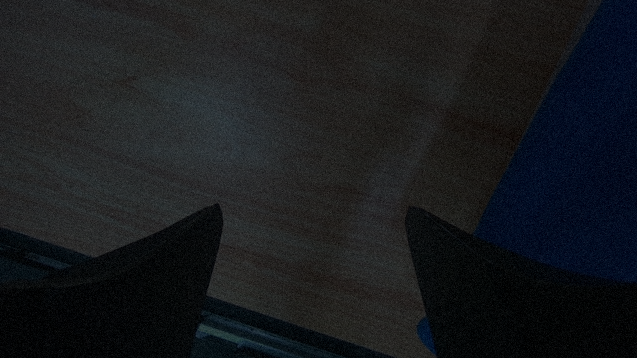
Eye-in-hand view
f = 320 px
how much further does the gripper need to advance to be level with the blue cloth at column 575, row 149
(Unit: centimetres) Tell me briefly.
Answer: Still 2.4 cm.
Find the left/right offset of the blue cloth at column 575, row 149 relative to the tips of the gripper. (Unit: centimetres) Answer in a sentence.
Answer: I'd say 12.4 cm right.
